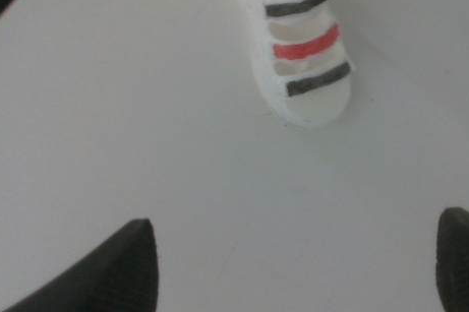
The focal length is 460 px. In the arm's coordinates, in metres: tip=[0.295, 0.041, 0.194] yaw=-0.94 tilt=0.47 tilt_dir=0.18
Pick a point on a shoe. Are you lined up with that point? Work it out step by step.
Shoe: pixel (303, 67)
Where the gripper would land: (238, 188)
Gap right in the image: about 0.041 m
Gap up in the image: about 0.074 m
Image right, in the arm's axes = (cos(yaw), sin(yaw)) = (cos(-0.94), sin(-0.94)) = (0.590, -0.808)
Image up, in the arm's axes = (-sin(yaw), cos(yaw)) = (0.808, 0.590)
Move = gap right * image right + gap up * image up = 0.041 * (0.590, -0.808) + 0.074 * (0.808, 0.590) = (0.084, 0.011) m
New position = tip + move = (0.295, 0.041) + (0.084, 0.011) = (0.379, 0.052) m
Distance to move = sqrt(0.084^2 + 0.011^2) = 0.085 m
Lined up (within 0.02 m)? 0.085 >= 0.02, so no
